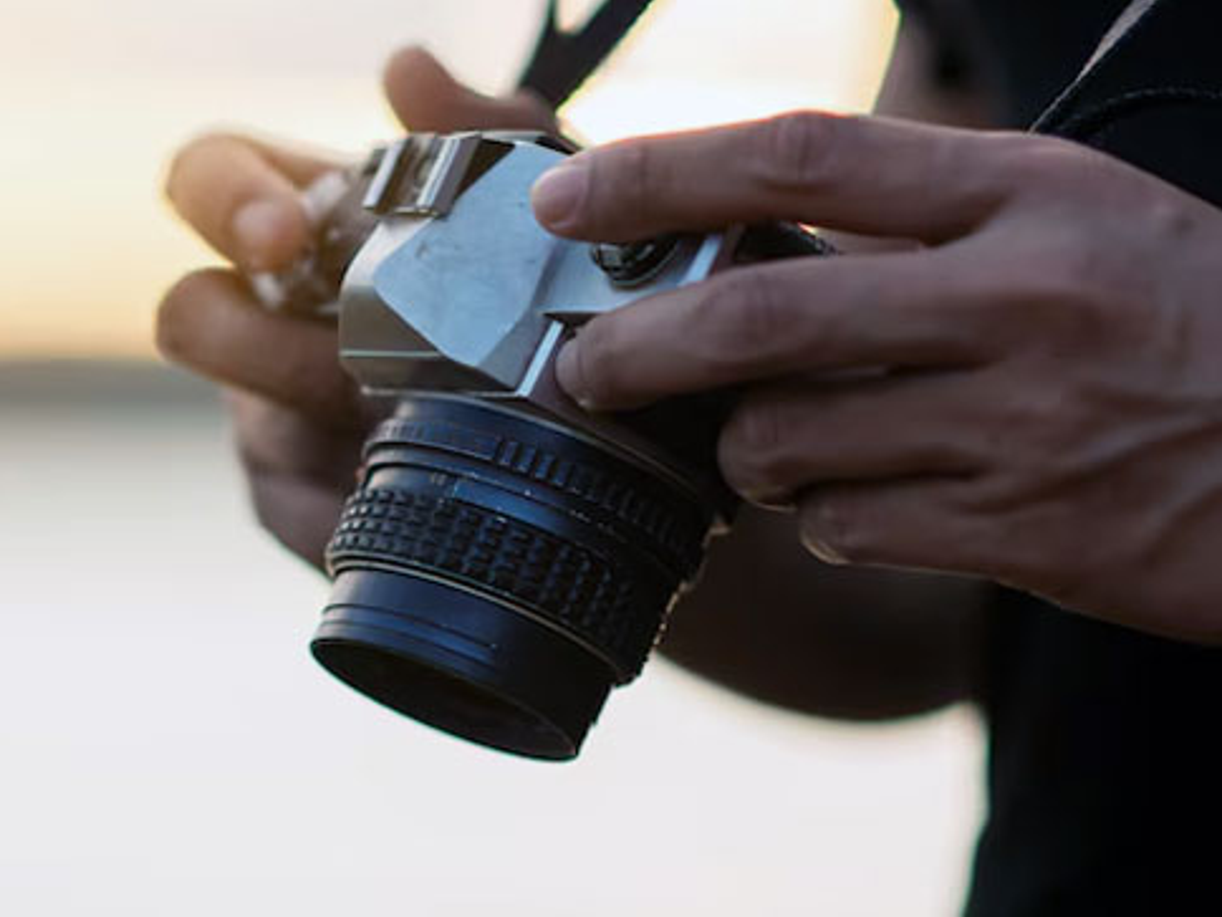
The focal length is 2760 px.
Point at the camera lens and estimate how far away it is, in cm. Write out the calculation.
Position in the image: (503, 572)
Opposite edges: (332, 592), (700, 551)
Size in the image = sqrt((700 - 332)^2 + (592 - 551)^2) = 370 px
Real size: about 6.8 cm
Distance = focal length * real size / size in the image = 2760 * 6.8 / 370 = 50.7 cm
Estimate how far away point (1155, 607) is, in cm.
44.9
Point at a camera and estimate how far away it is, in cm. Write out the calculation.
Position in the image: (498, 450)
Opposite edges: (473, 132), (533, 754)
Size in the image = sqrt((533 - 473)^2 + (754 - 132)^2) = 625 px
Real size: about 11.4 cm
Distance = focal length * real size / size in the image = 2760 * 11.4 / 625 = 50.3 cm
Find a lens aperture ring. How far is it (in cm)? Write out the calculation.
Position in the image: (511, 567)
Opposite edges: (344, 509), (662, 620)
Size in the image = sqrt((662 - 344)^2 + (620 - 509)^2) = 337 px
Real size: about 6.2 cm
Distance = focal length * real size / size in the image = 2760 * 6.2 / 337 = 50.8 cm
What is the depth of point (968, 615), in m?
0.639
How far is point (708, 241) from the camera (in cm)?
46.9
